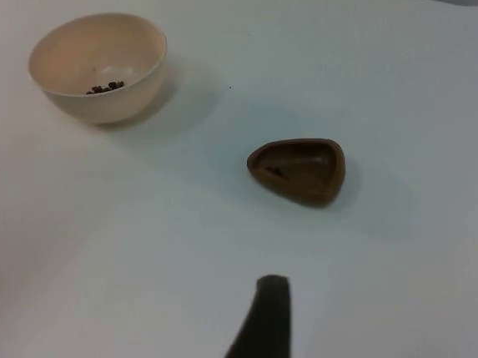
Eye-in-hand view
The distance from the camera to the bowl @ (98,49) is 60.3cm.
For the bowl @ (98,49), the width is 13.7cm.
